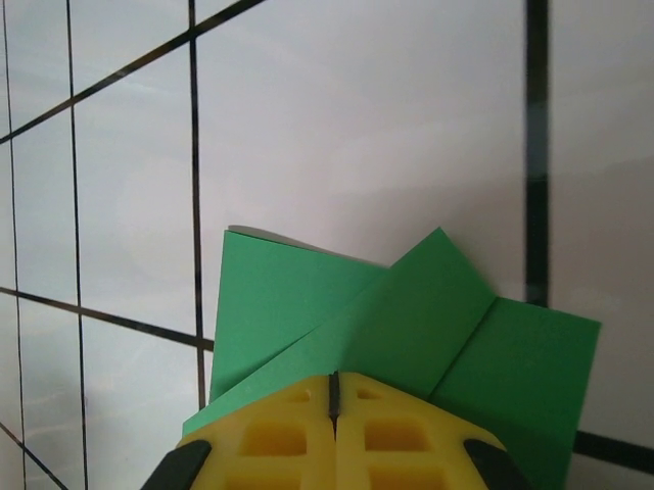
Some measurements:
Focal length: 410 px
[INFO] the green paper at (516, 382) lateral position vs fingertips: Right by 0.03 meters.
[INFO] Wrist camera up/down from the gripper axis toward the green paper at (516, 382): Up.
